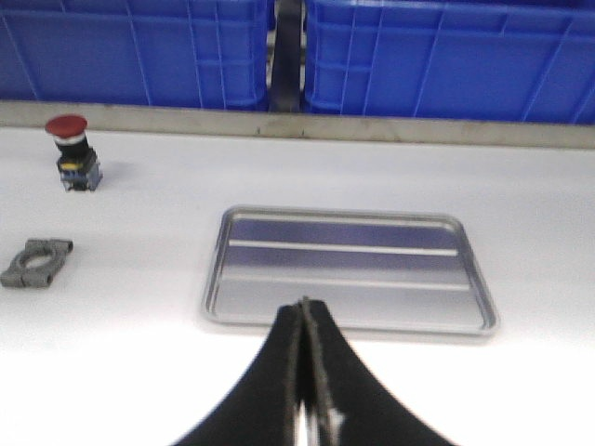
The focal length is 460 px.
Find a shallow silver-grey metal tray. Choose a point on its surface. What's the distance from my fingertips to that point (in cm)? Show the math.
Where the fingertips would meet: at (306, 338), depth ≈ 11.7 cm
Shallow silver-grey metal tray: at (387, 271), depth ≈ 40.9 cm
Forward = object depth − fingertip depth = 40.9 − 11.7 = 29.2 cm
Right of the fingertips ≈ 8.0 cm
Down from the fingertips ≈ 2.1 cm
Total distance = √(forward² + right² + down²) = √(29.2² + 8.0² + 2.1²) = 30.3 cm
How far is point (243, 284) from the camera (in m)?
0.390
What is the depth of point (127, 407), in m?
0.307
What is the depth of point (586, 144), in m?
0.593
